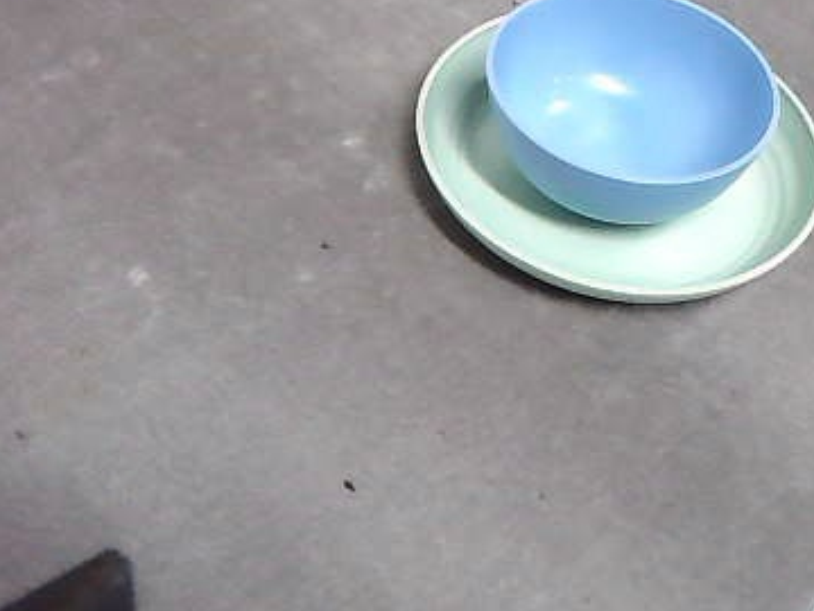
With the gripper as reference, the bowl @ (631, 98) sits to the right.
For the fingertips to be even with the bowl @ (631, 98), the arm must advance 43.1 centimetres.
